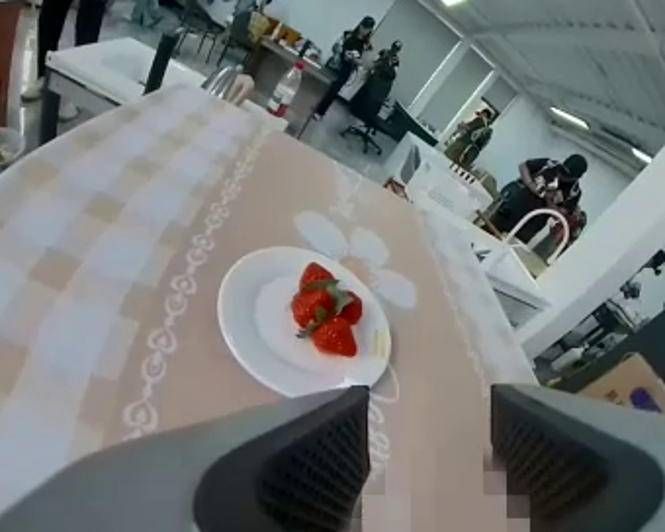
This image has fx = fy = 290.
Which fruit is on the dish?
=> Strawberries
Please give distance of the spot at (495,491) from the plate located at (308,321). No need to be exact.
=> 225 mm
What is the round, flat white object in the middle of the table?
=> A plate
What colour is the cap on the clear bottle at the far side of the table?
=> The bottle's cap is red.
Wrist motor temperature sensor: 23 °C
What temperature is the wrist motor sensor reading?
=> The wrist motor temperature sensor reads 23 °C.
